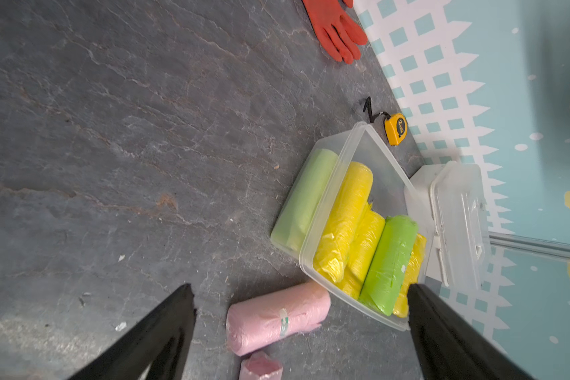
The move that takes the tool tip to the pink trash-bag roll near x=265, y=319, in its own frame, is 37 mm to the left, 164 mm down and 94 mm forward.
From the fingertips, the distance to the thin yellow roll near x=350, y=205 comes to 191 mm.
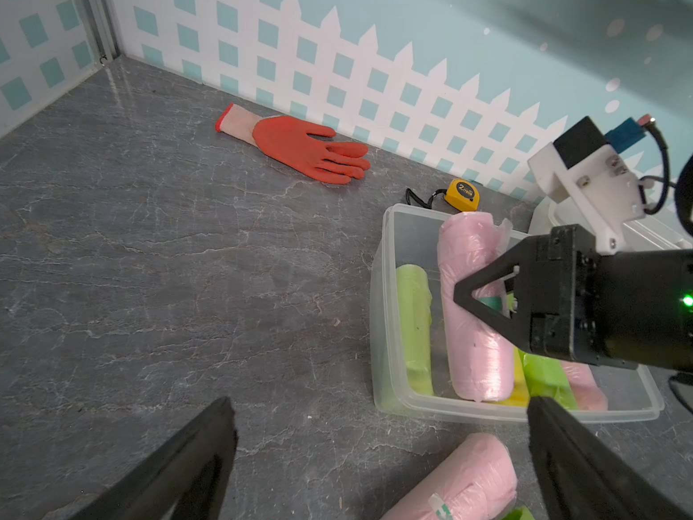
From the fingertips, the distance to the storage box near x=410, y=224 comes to 265 mm.
